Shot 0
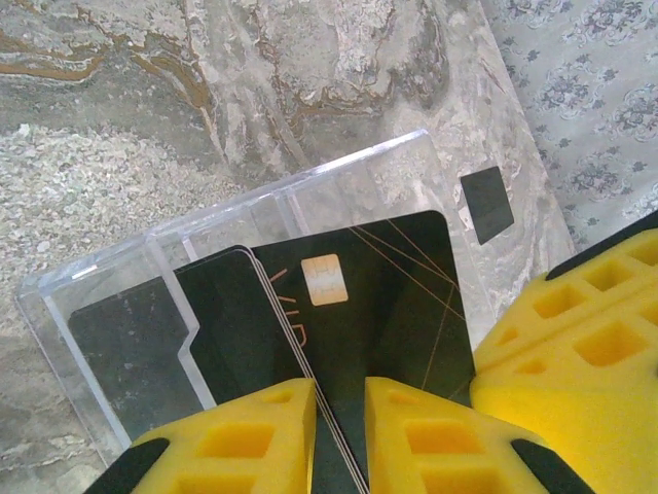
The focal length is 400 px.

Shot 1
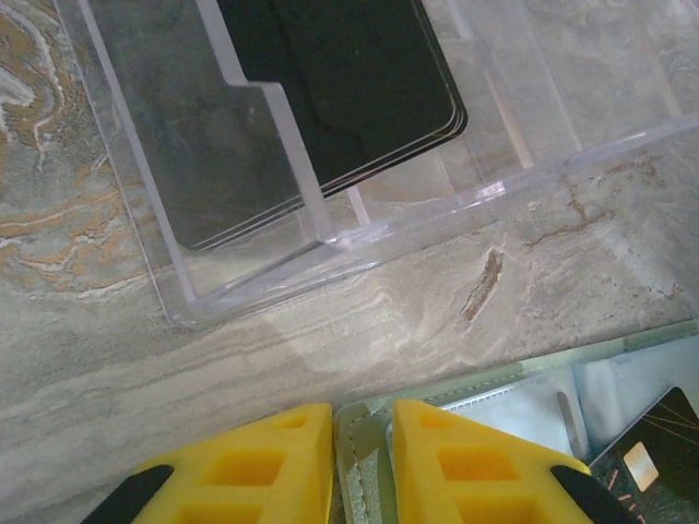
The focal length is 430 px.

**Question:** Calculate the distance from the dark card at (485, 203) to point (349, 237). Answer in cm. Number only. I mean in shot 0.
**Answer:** 27.2

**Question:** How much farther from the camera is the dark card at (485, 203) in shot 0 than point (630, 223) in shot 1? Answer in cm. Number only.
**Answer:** 17.0

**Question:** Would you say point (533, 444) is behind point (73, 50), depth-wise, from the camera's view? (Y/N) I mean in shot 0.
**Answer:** N.

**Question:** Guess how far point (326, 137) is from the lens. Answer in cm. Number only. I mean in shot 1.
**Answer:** 7.0

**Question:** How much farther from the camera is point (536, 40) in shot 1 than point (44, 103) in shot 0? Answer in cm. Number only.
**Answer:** 4.1

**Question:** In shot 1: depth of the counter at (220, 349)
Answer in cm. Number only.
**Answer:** 9.0

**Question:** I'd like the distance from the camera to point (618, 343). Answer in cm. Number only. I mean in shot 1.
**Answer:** 13.9

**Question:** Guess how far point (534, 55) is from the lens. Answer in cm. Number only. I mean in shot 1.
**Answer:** 15.4

